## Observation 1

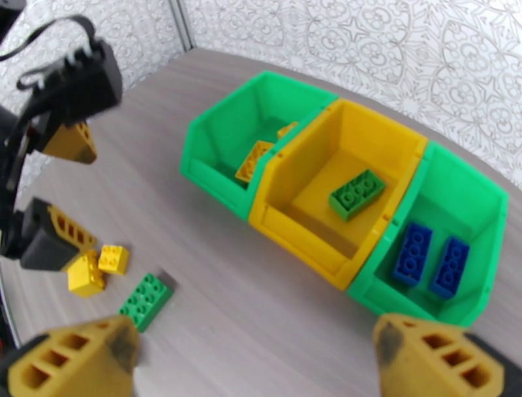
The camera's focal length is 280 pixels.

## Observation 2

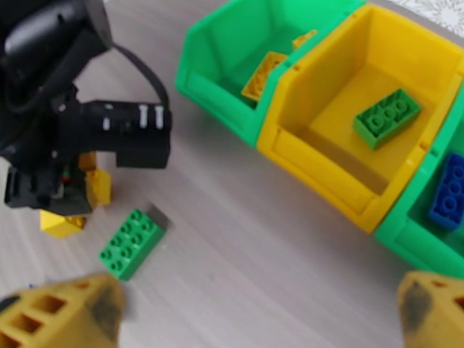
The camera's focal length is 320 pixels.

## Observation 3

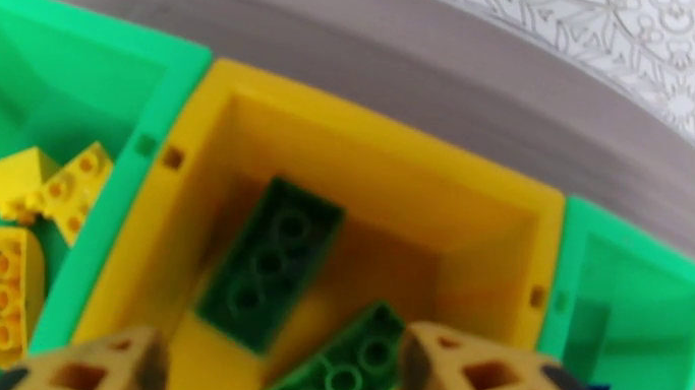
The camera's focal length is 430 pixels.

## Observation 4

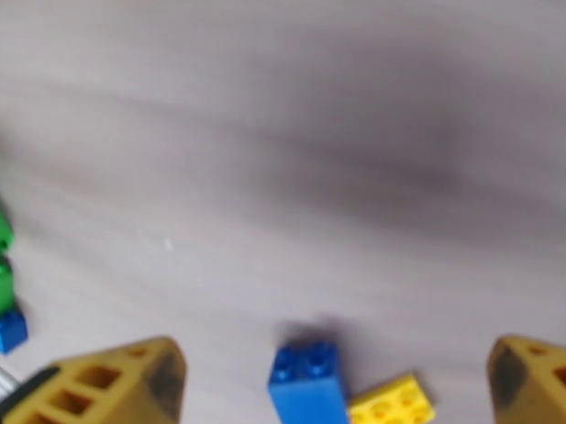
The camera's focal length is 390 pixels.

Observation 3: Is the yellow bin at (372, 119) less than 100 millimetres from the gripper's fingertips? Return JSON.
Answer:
{"value": true}
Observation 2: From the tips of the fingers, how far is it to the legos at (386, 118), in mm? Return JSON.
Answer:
{"value_mm": 235}
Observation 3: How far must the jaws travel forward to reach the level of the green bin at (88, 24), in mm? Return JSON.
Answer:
{"value_mm": 74}
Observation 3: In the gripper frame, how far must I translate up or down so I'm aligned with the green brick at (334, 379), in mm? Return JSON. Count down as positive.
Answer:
{"down_mm": 56}
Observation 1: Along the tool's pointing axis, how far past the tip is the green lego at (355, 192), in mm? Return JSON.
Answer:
{"value_mm": 203}
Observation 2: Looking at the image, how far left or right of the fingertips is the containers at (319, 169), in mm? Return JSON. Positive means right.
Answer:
{"right_mm": 40}
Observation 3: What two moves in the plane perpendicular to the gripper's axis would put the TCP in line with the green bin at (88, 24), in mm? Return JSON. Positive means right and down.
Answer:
{"right_mm": -70, "down_mm": -60}
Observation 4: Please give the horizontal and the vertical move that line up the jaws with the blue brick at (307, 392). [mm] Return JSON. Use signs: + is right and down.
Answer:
{"right_mm": -17, "down_mm": 65}
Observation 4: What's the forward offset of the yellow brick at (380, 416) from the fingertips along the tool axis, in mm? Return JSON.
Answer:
{"value_mm": 35}
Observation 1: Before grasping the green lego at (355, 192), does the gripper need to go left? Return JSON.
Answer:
{"value": false}
